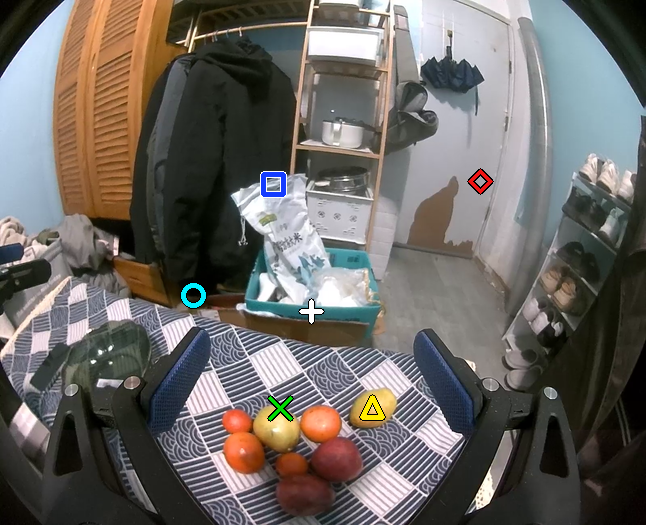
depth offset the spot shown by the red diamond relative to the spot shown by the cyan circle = 42.9 cm
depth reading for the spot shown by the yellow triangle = 32.6 cm
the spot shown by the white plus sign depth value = 60.9 cm
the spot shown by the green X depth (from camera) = 32.4 cm
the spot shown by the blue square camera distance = 63.4 cm
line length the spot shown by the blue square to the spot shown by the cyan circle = 60.0 cm
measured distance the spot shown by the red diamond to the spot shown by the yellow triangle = 167.9 cm
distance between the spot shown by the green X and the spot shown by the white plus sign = 30.4 cm
